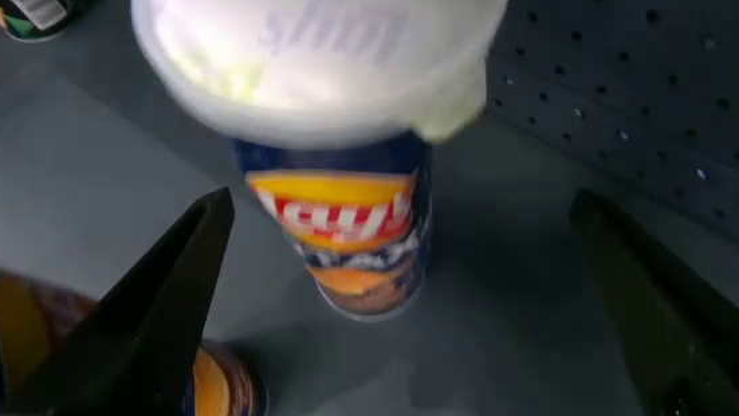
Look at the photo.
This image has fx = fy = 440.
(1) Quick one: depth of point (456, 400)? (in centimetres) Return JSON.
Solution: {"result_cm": 24}
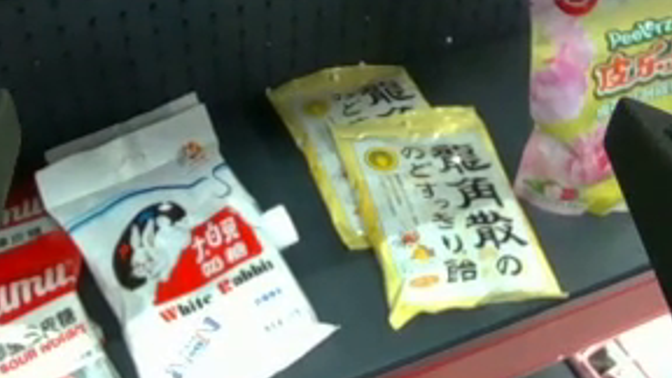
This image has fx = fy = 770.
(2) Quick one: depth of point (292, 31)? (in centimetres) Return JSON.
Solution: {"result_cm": 66}
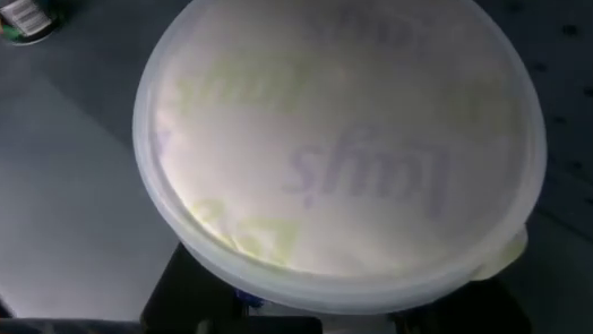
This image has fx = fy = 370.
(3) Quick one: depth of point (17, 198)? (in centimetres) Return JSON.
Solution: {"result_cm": 28}
